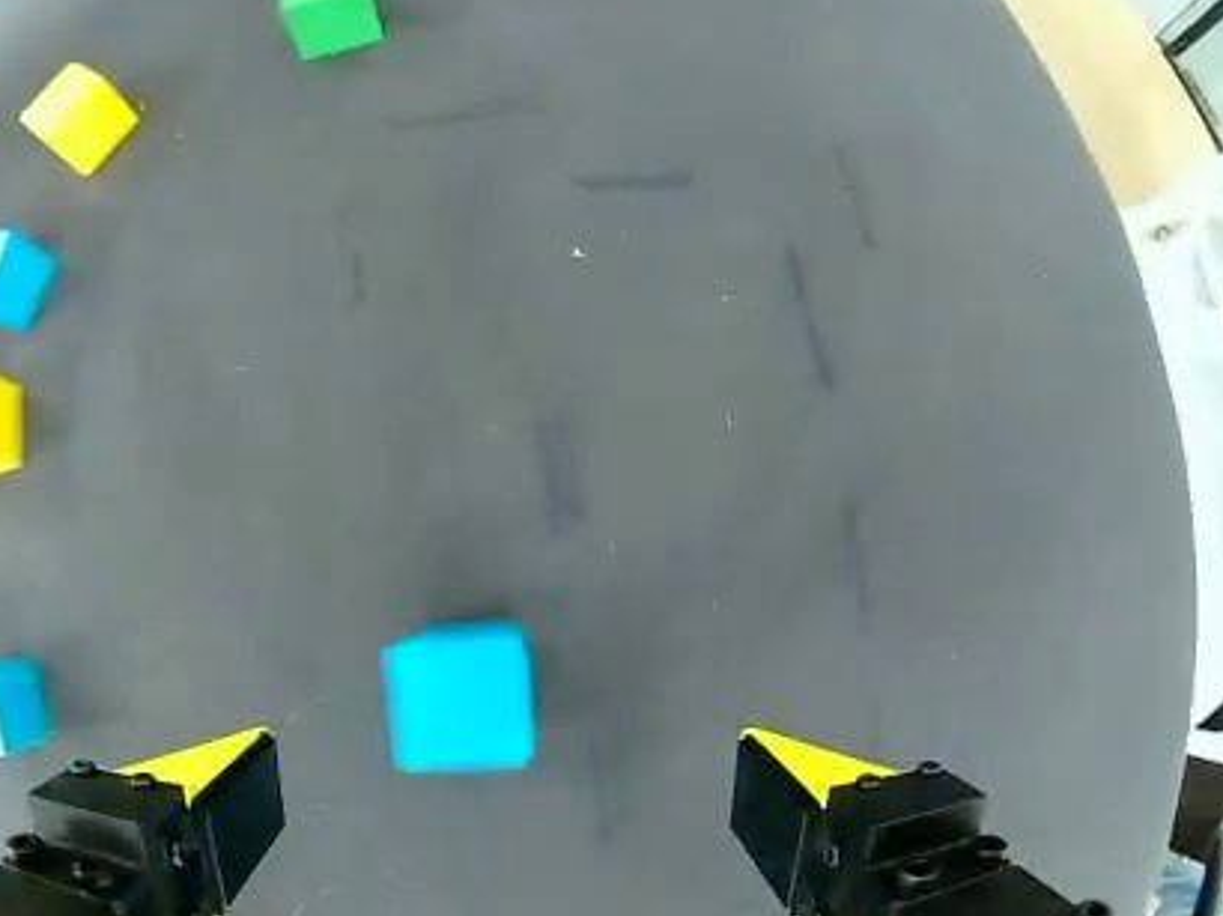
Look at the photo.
Input: If you slide a sheet of paper up over the printed photo from its bottom edge, which of the blue cube at x=460, y=702 or the green cube at x=326, y=4 gets hidden first?
Output: the blue cube
Input: If the wrist camera were rolled a full turn about its viewing axis before the shot, which side of the green cube at x=326, y=4 would the yellow cube at x=82, y=114 appear on, right or left?
Output: left
Input: For someone standing opposite the camera and facing it, is the blue cube at x=460, y=702 to their right or left of the yellow cube at x=82, y=114?
Output: left
Input: With y measured downward from the top of the image, whose center has the lower y number, the blue cube at x=460, y=702 or the green cube at x=326, y=4?
Output: the green cube
Input: If the image were flipped top to bottom before planning, on which side, right or left, would the green cube at x=326, y=4 appear?
Output: left
